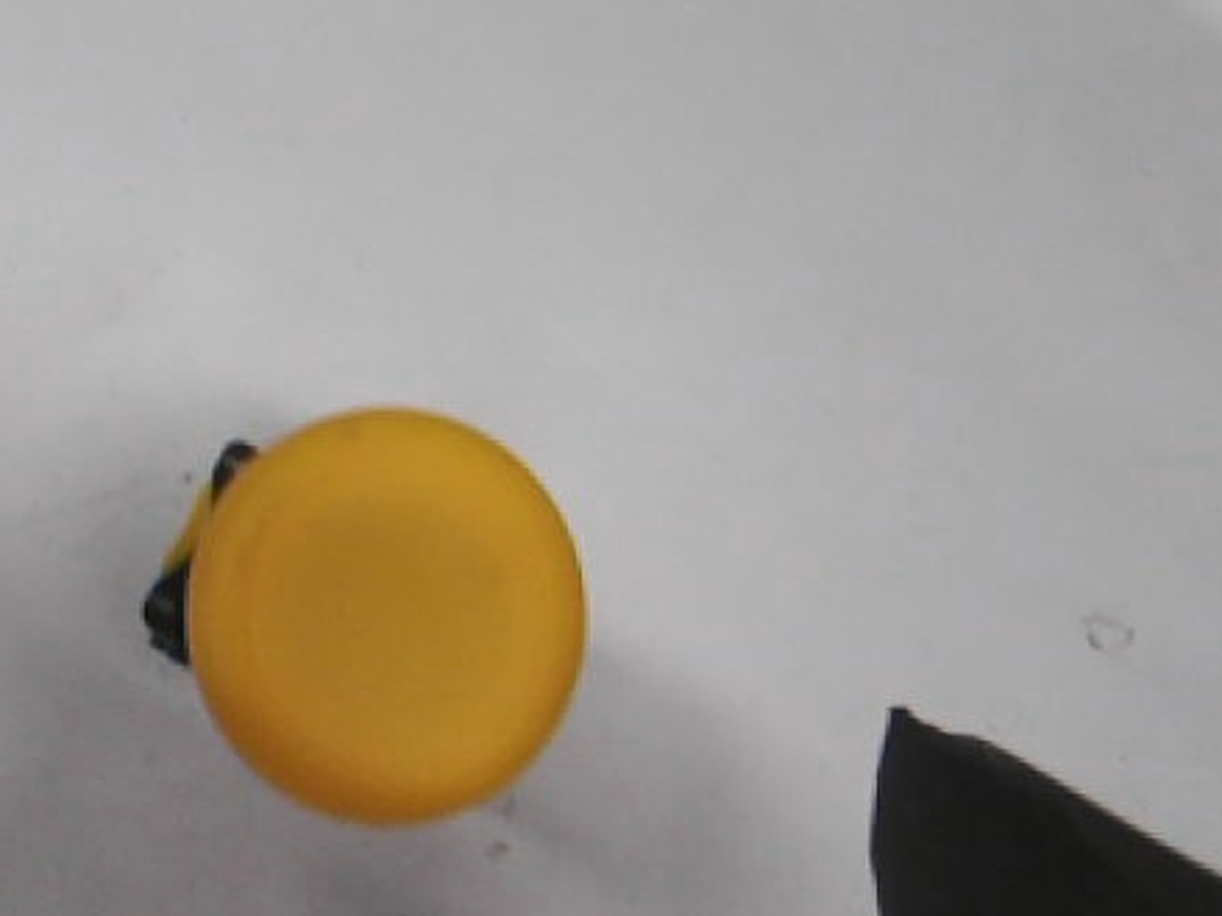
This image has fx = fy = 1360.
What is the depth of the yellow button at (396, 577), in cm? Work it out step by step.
Real size ≈ 3.9 cm
Opposite edges: (284, 791), (475, 429)
Size in pixels = √((475 - 284)² + (791 - 429)²) = 409 px
Distance from the camera = focal length × real size / size in pixels = 1360 × 3.9 / 409 = 13.0 cm
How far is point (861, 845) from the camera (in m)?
0.22
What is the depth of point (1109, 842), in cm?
8.2
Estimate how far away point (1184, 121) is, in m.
0.24
